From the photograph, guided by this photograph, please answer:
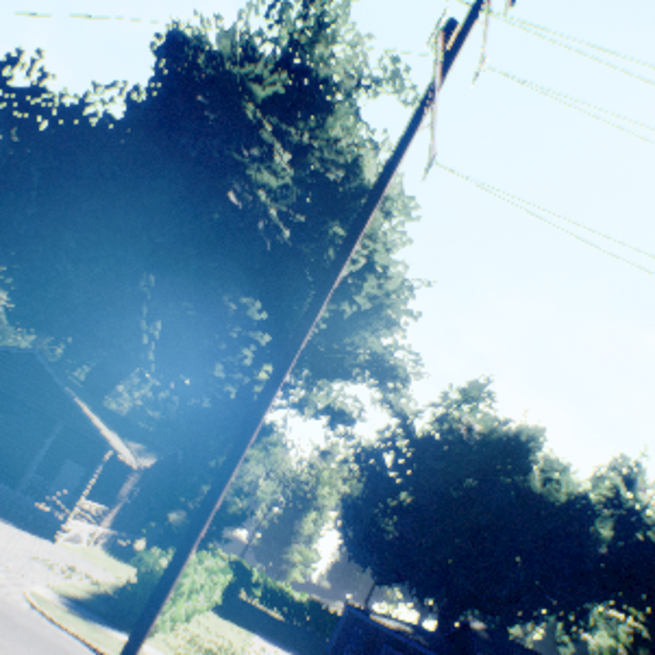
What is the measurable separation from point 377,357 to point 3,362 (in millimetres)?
28085

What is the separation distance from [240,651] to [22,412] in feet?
55.6

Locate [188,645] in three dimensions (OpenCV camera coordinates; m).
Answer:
(-4.55, 10.26, 21.87)

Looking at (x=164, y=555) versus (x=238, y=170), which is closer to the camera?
(x=164, y=555)

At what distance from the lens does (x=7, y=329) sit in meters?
70.2

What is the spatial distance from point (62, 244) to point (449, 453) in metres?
33.2

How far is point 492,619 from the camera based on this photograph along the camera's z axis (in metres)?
60.6

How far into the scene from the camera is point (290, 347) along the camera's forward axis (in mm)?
7146

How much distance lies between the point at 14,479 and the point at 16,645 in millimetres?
23239

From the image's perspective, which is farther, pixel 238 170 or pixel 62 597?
pixel 238 170

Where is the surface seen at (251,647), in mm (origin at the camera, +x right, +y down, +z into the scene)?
(-3326, 13670, 29069)

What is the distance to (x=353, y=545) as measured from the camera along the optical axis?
57.0 metres

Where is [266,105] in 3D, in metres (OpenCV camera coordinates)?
(-3.29, -11.49, 36.51)

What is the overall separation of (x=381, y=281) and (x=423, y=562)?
22.9m

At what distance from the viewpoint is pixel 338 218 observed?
136 feet

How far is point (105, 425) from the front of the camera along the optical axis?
32771 millimetres

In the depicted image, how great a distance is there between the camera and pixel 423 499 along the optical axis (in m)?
60.1

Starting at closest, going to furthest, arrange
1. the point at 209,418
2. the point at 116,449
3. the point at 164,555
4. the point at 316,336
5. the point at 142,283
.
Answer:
1. the point at 164,555
2. the point at 116,449
3. the point at 142,283
4. the point at 209,418
5. the point at 316,336

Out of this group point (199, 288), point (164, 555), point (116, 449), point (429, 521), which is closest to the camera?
point (164, 555)

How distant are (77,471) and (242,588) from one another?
2686cm

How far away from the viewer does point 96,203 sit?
3280 centimetres

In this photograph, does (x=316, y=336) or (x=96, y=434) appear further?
(x=316, y=336)

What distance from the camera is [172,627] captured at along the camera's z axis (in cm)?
2219
